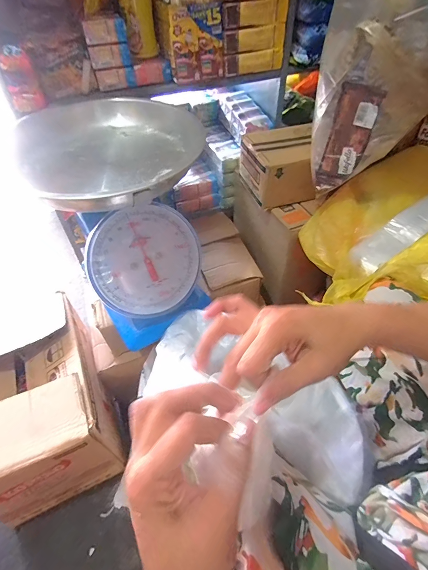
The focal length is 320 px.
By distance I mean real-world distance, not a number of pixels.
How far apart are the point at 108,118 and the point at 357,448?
0.68m

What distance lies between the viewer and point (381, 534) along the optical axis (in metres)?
0.33

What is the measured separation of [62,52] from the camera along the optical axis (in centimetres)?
57.5

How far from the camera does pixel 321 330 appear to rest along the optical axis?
22.9 centimetres

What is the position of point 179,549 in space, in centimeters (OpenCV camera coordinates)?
(-1.7, 13.5, 16.1)

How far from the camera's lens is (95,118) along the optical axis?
0.57 m

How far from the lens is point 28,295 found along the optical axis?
2.749ft

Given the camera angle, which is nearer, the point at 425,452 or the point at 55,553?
the point at 425,452

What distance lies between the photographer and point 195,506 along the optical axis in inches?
6.51

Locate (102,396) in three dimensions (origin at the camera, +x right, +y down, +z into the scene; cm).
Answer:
(-24.4, 24.3, 69.0)

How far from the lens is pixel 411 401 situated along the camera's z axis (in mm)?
445

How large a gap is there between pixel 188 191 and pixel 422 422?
68.3 centimetres

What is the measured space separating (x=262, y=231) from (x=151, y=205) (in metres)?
0.30

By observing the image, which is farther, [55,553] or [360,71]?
[55,553]

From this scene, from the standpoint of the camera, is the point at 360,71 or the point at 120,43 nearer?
the point at 360,71

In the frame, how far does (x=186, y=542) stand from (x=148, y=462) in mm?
44

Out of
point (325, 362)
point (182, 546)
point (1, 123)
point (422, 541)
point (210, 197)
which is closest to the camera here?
point (182, 546)

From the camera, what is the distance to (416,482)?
35.2 cm

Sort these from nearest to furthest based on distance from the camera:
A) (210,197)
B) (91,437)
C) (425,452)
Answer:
(425,452) → (91,437) → (210,197)

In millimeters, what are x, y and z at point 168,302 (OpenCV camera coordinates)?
(-89, 34, 625)

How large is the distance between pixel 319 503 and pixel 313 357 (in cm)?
26.4

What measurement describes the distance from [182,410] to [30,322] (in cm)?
64.4

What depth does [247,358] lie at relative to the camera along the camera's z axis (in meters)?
0.22
